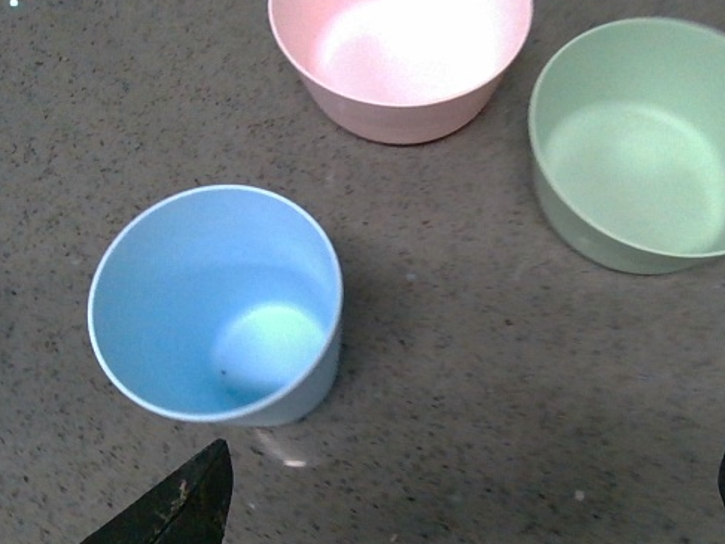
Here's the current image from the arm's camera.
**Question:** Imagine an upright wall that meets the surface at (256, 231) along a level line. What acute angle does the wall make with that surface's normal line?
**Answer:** ~85 degrees.

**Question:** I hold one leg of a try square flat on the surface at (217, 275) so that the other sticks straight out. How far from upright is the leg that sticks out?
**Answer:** ~85 degrees.

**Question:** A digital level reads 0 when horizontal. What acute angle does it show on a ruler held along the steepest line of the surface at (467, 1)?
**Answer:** ~58 degrees.

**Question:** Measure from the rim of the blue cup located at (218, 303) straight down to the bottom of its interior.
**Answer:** ~7.9 cm.

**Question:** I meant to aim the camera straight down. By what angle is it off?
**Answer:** ~25 degrees.

